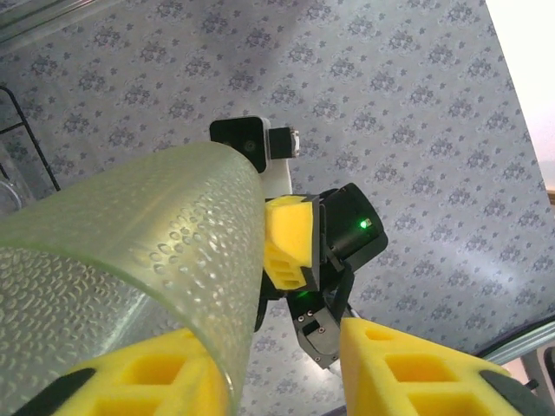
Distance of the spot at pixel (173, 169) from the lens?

11.4 cm

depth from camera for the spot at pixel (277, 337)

74.9 cm

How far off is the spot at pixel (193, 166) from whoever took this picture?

12.3 cm

